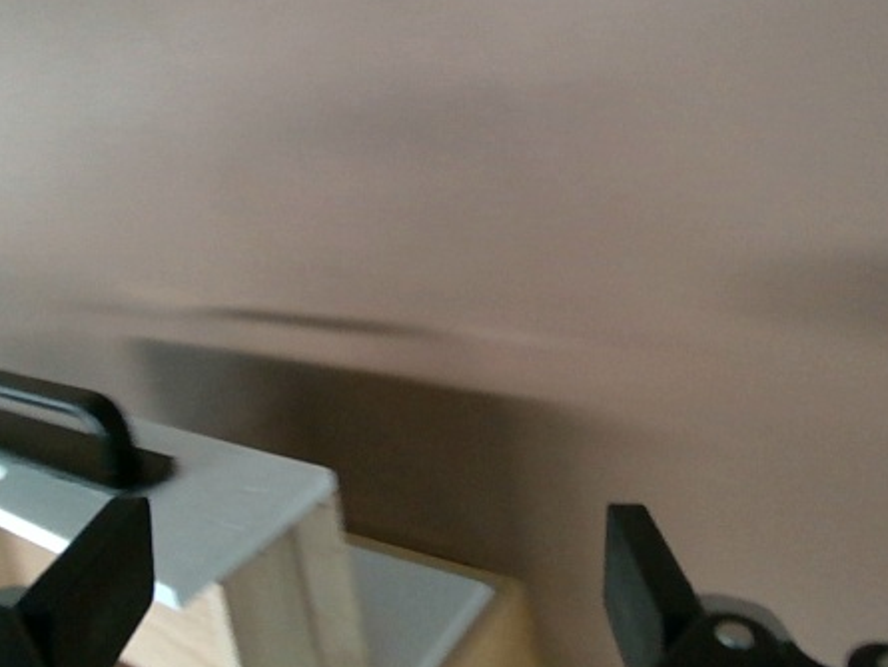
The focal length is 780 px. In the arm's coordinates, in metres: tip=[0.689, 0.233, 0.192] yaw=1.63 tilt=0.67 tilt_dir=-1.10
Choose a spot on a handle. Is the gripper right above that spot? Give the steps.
Handle: pixel (92, 408)
Where the gripper would land: (680, 246)
Gap right in the picture ~ -0.199 m
Gap up in the picture ~ -0.071 m
Picture right, in the arm's axes = (cos(yaw), sin(yaw)) = (cos(1.63), sin(1.63)) = (-0.059, 0.998)
Picture up, in the arm's axes = (-sin(yaw), cos(yaw)) = (-0.998, -0.059)
Move = gap right * picture right + gap up * picture up = -0.199 * (-0.059, 0.998) + (-0.071) * (-0.998, -0.059) = (0.083, -0.194) m
New position = tip + move = (0.689, 0.233) + (0.083, -0.194) = (0.772, 0.039) m
Length of the move = sqrt(0.083**2 + (-0.194)**2) = 0.211 m
Lined up (within 0.02 m)? 0.211 >= 0.02, so no
